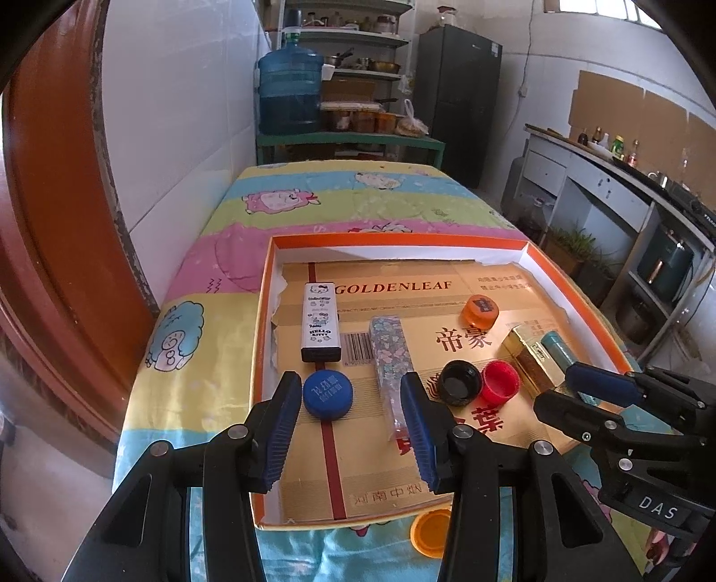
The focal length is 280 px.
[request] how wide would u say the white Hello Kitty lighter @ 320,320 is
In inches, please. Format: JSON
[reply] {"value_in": 1.0}
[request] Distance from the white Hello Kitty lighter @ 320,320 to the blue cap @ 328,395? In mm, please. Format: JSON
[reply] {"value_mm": 55}
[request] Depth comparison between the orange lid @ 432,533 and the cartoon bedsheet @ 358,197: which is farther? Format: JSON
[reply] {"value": "cartoon bedsheet"}
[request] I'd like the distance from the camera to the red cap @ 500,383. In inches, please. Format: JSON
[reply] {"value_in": 6.8}
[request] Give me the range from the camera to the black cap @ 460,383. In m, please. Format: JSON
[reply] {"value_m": 0.170}
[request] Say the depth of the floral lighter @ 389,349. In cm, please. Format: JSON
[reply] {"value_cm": 16.9}
